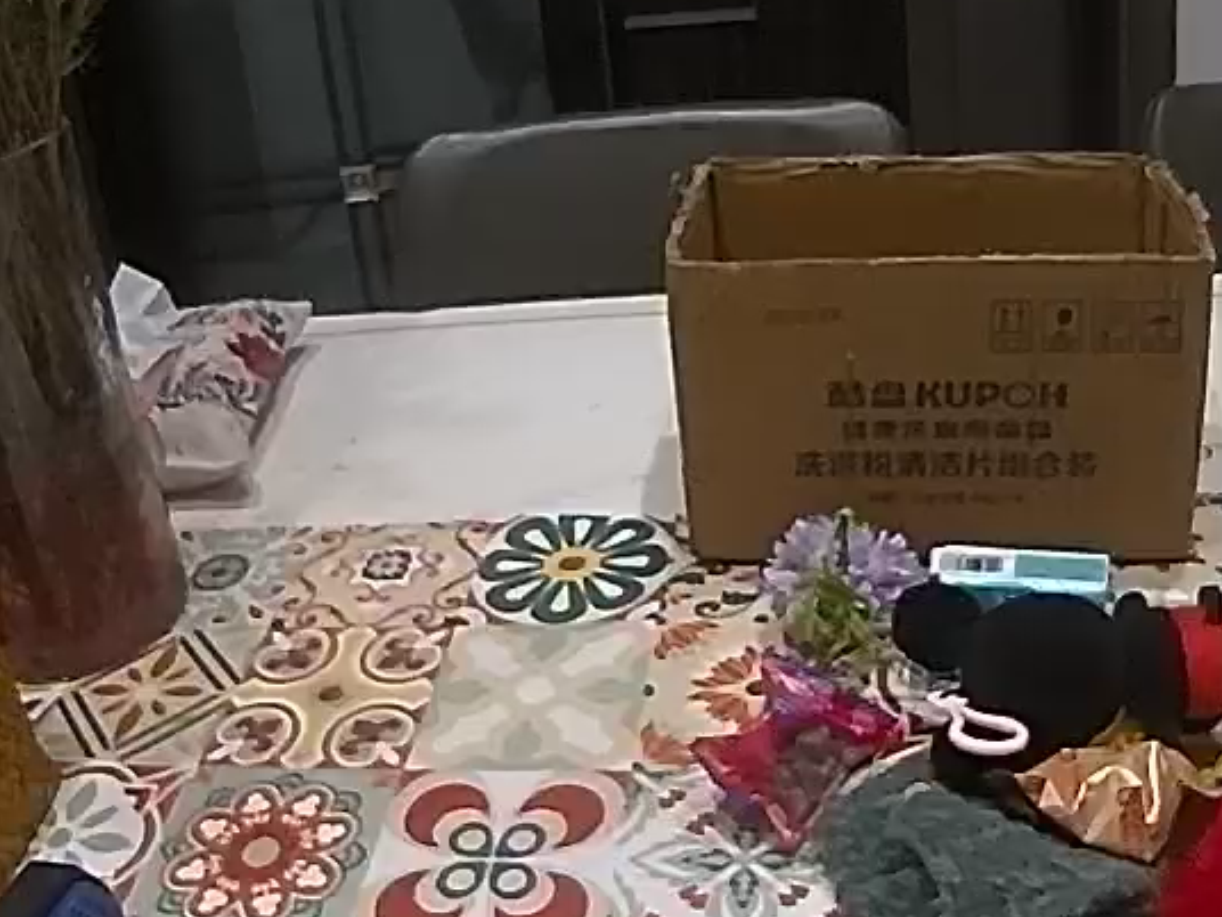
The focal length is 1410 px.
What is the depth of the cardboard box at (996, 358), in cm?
60.5
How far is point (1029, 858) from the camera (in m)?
0.415
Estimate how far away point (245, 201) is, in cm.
194.4
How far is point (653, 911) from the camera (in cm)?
47.0
